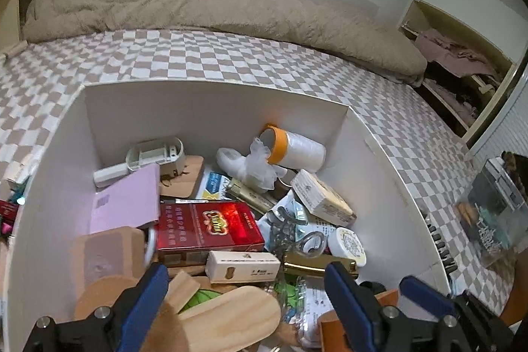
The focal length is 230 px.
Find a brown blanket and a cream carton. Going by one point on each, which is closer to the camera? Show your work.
Brown blanket: at (209, 10), depth ≈ 59.5 cm
Cream carton: at (243, 265), depth ≈ 16.8 cm
Compare the depths: 16.8 < 59.5
Answer: cream carton
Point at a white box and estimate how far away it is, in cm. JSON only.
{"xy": [209, 111], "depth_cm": 22.5}
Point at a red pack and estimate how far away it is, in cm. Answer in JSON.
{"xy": [209, 228], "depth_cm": 18.8}
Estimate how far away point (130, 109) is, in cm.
19.7
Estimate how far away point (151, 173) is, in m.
0.20
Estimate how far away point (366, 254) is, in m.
0.24
